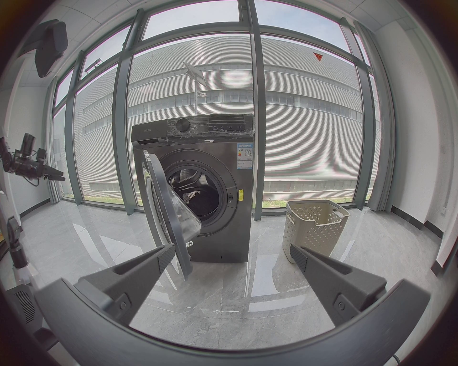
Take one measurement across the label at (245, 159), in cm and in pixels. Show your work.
True size ≈ 10.8 cm
Opposite edges: (245, 143), (245, 169)
Size in pixels = 169 − 143 = 26 px
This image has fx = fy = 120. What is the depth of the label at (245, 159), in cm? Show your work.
Depth = focal length × true size ÷ size in pixels = 120 × 10.8 ÷ 26 = 49.8 cm
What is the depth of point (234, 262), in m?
0.685
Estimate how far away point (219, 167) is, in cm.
52.8
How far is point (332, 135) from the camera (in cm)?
104.2
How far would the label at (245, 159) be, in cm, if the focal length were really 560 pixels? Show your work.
Depth = focal length × true size ÷ size in pixels = 560 × 10.8 ÷ 26 = 232.6 cm
